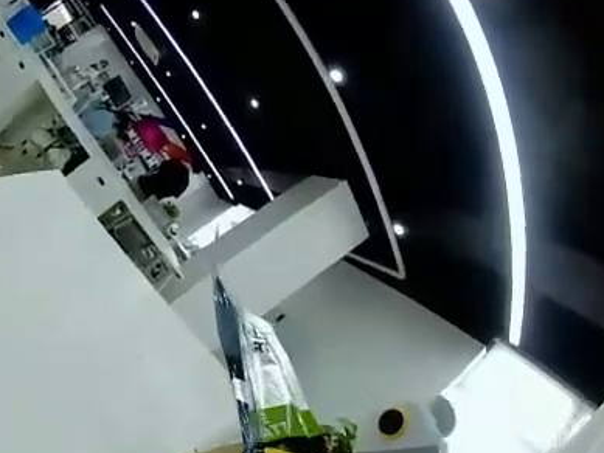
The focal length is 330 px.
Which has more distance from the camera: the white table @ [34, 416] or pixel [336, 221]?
Pixel [336, 221] is the farther one.

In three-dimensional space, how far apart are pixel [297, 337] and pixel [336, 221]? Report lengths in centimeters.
~139 centimeters

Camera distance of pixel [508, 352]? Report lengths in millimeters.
Pixel [508, 352] sits about 2466 millimeters away.

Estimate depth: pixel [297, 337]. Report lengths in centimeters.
About 356 centimeters from the camera.

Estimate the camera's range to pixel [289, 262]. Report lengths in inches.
Depth: 124 inches.

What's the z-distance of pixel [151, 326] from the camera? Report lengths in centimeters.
About 73 centimeters from the camera.

